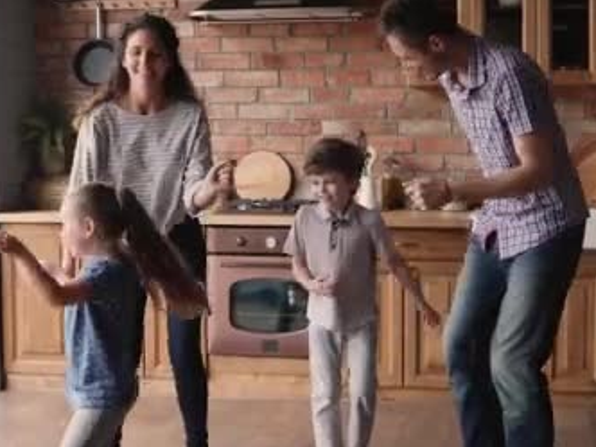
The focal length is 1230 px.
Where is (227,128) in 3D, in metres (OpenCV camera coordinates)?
(-0.31, -0.41, 5.37)

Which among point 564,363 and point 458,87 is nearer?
point 458,87

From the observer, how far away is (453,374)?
3.22m

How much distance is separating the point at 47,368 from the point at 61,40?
58.3 inches

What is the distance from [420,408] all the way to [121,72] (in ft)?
6.40

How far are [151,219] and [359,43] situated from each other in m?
2.34

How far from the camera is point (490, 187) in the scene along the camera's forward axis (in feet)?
9.14

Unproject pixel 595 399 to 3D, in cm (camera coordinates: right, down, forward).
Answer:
(114, 67, 470)

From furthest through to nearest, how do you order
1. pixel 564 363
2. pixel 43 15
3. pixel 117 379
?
pixel 43 15
pixel 564 363
pixel 117 379

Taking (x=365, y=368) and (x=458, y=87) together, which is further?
(x=365, y=368)

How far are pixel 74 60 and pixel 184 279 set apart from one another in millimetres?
2771

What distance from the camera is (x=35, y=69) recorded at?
553 cm

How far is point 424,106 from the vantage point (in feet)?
17.2

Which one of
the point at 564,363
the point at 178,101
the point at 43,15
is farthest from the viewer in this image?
the point at 43,15

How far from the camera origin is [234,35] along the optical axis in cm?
535

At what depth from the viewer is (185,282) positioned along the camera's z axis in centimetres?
294

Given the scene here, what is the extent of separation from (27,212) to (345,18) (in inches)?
60.8

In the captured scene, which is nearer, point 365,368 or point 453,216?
point 365,368

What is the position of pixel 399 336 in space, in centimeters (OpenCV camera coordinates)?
(39, 44, 476)

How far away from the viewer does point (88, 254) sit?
2807mm

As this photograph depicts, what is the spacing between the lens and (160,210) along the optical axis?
134 inches

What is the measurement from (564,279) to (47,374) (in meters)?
2.74

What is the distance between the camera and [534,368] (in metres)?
2.97
